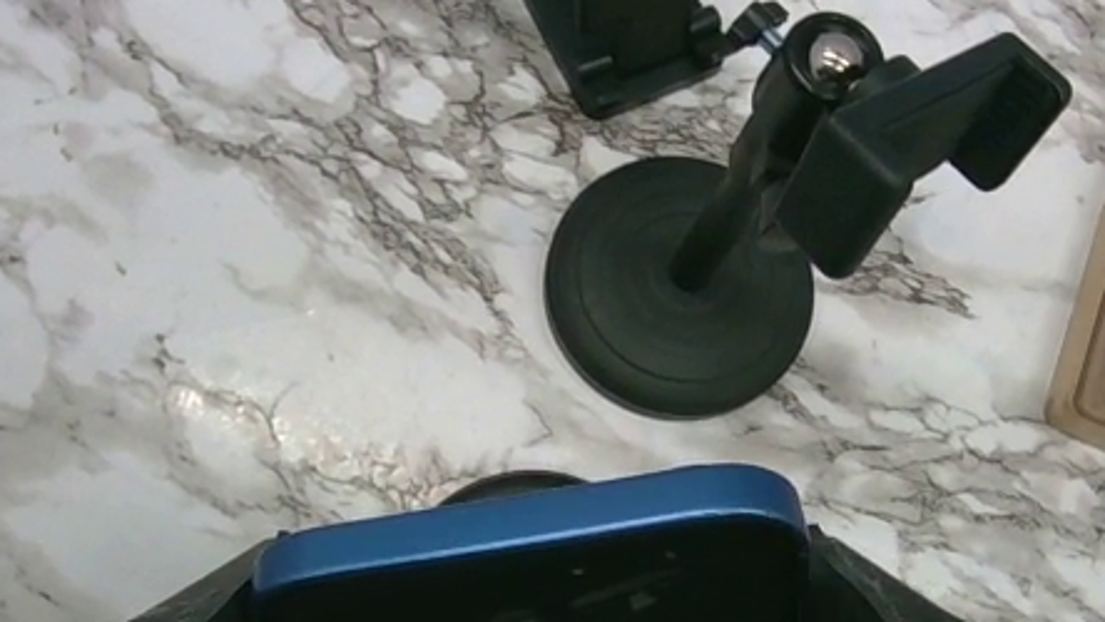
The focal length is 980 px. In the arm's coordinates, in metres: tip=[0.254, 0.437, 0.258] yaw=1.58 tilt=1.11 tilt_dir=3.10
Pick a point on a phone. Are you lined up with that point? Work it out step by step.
Phone: at (536, 608)
Where the gripper would land if lowered vertically: (549, 564)
Offset right in the picture ≈ -0.003 m
Offset up in the picture ≈ -0.008 m
Picture right, in the arm's axes = (cos(yaw), sin(yaw)) = (cos(1.58), sin(1.58)) = (-0.009, 1.000)
Picture up, in the arm's axes = (-sin(yaw), cos(yaw)) = (-1.000, -0.009)
Move = offset right × picture right + offset up × picture up = -0.003 × (-0.009, 1.000) + (-0.008) × (-1.000, -0.009) = (0.008, -0.003) m
Goal = tip + move = (0.254, 0.437) + (0.008, -0.003) = (0.262, 0.434) m
Distance to move = √(0.008² + (-0.003)²) = 0.009 m
Lined up (within 0.02 m)? 0.009 < 0.02, so yes
